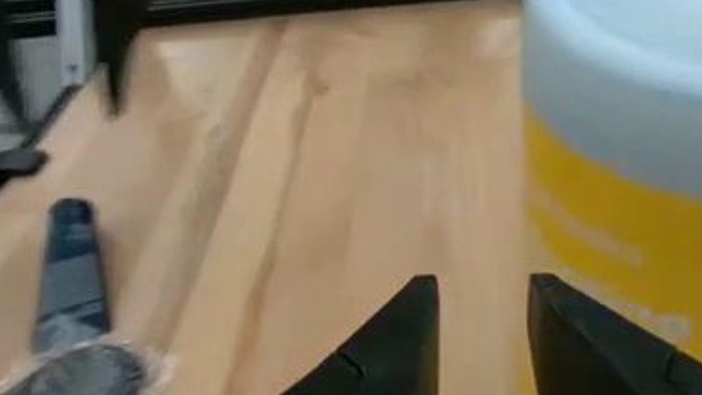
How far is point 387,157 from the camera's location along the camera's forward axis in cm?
45.3

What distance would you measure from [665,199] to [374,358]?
9.1 centimetres

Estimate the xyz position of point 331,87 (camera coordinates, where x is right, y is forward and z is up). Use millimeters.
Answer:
(-16, 537, 95)

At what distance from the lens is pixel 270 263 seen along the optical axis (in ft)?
1.292

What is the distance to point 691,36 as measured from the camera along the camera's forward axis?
0.402 feet

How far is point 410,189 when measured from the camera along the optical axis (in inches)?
16.60

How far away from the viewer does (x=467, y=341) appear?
324 millimetres

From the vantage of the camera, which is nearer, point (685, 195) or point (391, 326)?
point (391, 326)

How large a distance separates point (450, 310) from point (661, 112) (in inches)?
9.28

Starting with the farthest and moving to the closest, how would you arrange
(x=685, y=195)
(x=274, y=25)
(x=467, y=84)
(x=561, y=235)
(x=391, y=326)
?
1. (x=274, y=25)
2. (x=467, y=84)
3. (x=561, y=235)
4. (x=685, y=195)
5. (x=391, y=326)

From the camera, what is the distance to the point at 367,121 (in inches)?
19.27

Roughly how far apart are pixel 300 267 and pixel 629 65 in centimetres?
28.7

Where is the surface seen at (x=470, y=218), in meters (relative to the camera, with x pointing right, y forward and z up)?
(0.078, 0.391, -0.013)

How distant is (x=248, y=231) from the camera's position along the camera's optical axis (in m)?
0.420

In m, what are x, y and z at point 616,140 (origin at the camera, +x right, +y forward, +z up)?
(0.059, 0.130, 0.013)

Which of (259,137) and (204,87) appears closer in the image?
(259,137)

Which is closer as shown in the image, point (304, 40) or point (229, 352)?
point (229, 352)

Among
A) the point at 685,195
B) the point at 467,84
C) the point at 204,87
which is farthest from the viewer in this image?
the point at 204,87

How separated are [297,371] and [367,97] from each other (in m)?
0.258

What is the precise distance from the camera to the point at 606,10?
13.7cm

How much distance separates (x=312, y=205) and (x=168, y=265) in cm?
10.0

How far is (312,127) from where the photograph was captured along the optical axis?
1.625 feet
